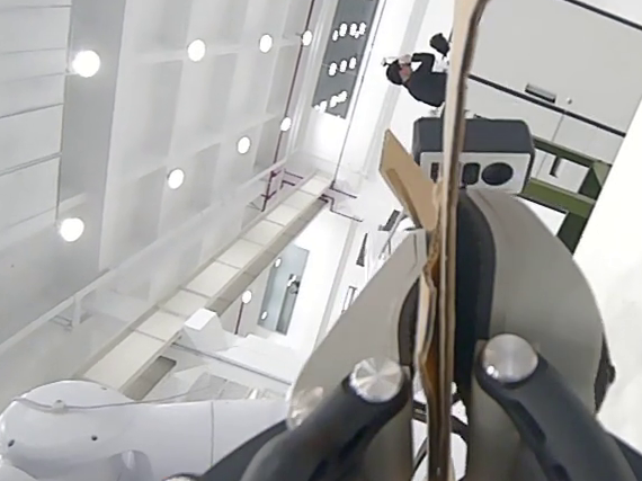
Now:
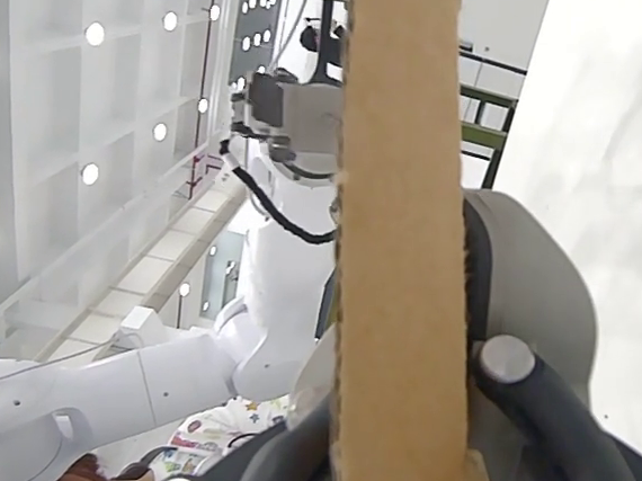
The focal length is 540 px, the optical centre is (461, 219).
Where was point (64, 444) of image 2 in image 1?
[125, 474]
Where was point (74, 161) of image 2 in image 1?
[163, 165]
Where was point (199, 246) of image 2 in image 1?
[266, 257]
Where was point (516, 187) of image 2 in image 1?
[598, 268]
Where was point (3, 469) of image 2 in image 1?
out of view
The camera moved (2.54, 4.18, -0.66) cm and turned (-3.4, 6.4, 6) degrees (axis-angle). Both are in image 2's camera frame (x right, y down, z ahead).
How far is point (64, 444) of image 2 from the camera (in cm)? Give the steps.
Match in image 1: (125, 474)
Lens distortion: too large to triangulate
Depth ≈ 53.4 cm
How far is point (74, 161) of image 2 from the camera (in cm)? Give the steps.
Match in image 1: (163, 165)
Lens distortion: too large to triangulate
Depth ≈ 510.3 cm
